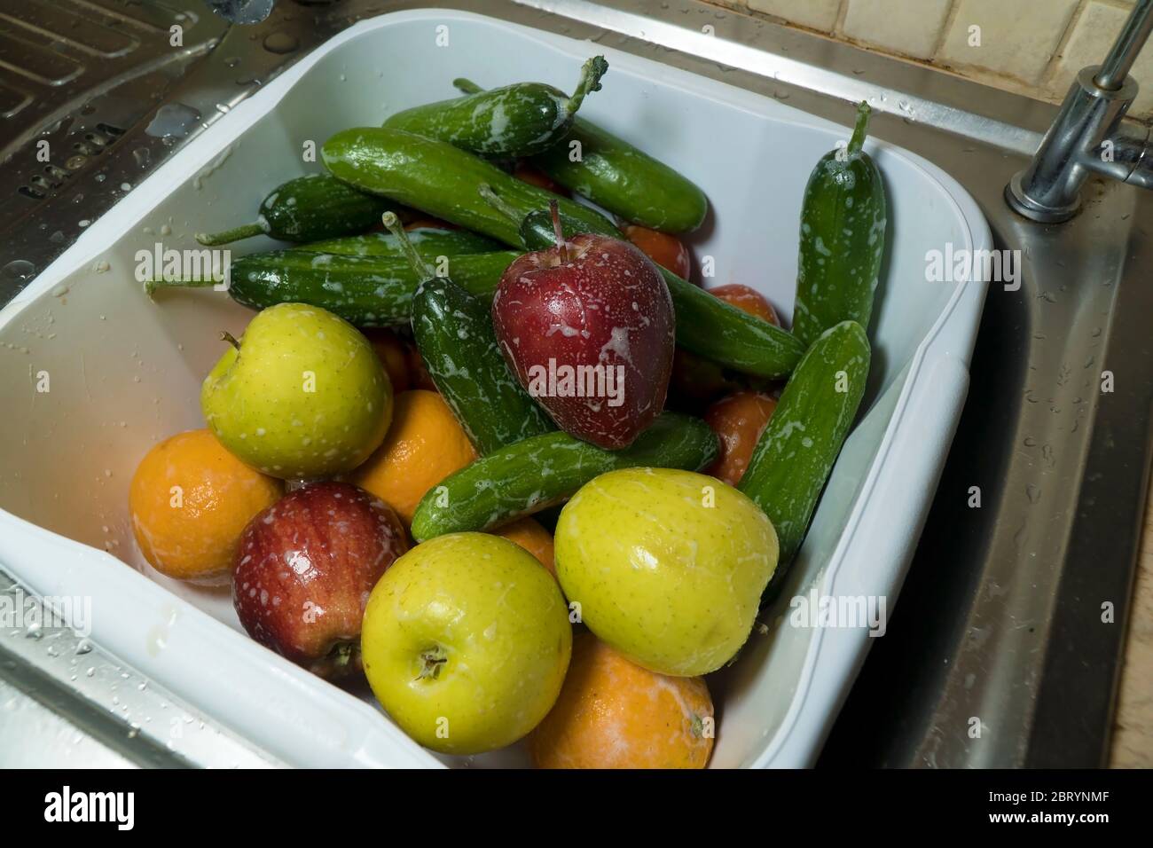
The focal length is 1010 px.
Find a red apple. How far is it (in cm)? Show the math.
Location: (589, 333)
Endpoints: (552, 207), (629, 444)
Size in the image = √((629 − 552)² + (444 − 207)²) = 249 px
True size ≈ 8.7 cm
Depth = focal length × true size / size in the image = 1010 × 8.7 / 249 = 35.3 cm
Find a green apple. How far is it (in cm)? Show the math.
Location: (467, 641)
Endpoints: (462, 752), (469, 533)
Size in the image = √((469 − 462)² + (752 − 533)²) = 219 px
True size ≈ 6.9 cm
Depth = focal length × true size / size in the image = 1010 × 6.9 / 219 = 31.8 cm
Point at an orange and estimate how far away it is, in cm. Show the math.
Location: (623, 716)
Endpoints: (552, 710), (714, 720)
Size in the image = √((714 − 552)² + (720 − 710)²) = 162 px
True size ≈ 5.6 cm
Depth = focal length × true size / size in the image = 1010 × 5.6 / 162 = 34.9 cm
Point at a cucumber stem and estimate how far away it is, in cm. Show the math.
Location: (176, 284)
Endpoints: (145, 286), (215, 282)
Size in the image = √((215 − 145)² + (286 − 282)²) = 70 px
True size ≈ 2.9 cm
Depth = focal length × true size / size in the image = 1010 × 2.9 / 70 = 41.8 cm
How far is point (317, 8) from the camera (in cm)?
53.7
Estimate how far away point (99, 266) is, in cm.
39.6
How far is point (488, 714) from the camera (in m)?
0.31
